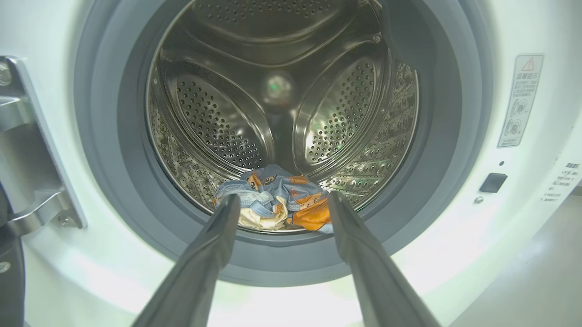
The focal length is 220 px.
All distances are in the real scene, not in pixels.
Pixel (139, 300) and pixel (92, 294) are 0.044 m apart.
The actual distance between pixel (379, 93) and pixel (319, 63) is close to 0.159 m.
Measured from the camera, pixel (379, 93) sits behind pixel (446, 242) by 0.247 m.
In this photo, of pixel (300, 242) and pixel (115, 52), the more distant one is pixel (300, 242).
